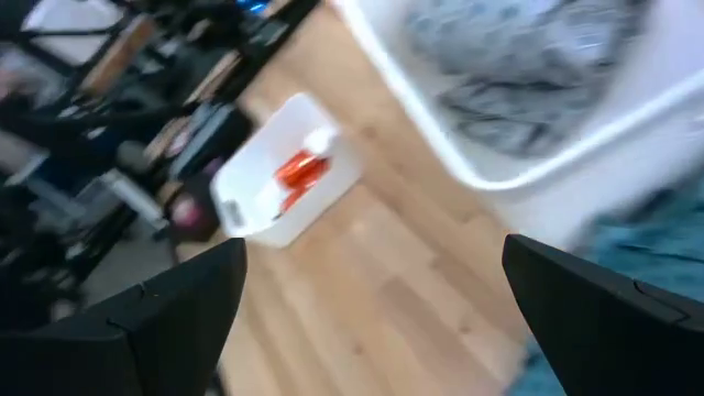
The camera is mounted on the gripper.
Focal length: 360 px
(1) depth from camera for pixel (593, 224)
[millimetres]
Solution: 233
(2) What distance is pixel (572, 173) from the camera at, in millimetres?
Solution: 163
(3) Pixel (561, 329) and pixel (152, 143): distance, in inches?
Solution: 39.6
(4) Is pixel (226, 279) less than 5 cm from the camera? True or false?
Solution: False.
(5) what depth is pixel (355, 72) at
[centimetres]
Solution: 60.3
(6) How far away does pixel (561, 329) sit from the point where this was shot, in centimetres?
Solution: 8.3
